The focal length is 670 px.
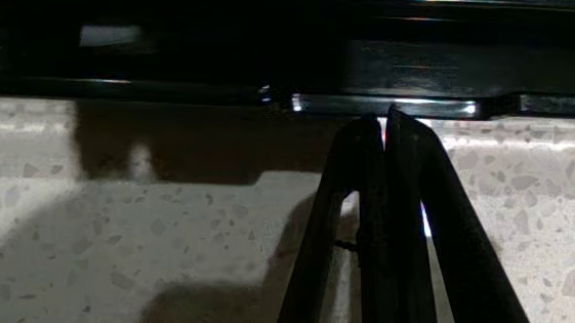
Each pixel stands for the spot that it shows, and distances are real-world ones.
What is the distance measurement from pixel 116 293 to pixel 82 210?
2.4 centimetres

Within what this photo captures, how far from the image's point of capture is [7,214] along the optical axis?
18.0 centimetres

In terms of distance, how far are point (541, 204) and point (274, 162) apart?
7.2 centimetres

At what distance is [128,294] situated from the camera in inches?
7.03

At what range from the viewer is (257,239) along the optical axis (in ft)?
0.58

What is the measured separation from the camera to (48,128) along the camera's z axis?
18.0 centimetres

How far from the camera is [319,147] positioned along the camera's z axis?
17.6 cm

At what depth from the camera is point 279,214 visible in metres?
0.18

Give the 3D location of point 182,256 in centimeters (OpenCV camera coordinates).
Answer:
(-2.7, 2.5, 17.8)

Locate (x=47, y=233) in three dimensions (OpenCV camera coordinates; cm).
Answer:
(-6.3, 1.9, 18.0)

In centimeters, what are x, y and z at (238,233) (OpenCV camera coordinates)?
(-1.3, 1.9, 17.7)

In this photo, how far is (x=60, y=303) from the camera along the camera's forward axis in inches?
7.05

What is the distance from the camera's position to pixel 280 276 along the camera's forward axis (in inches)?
6.95

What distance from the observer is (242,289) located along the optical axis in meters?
0.18
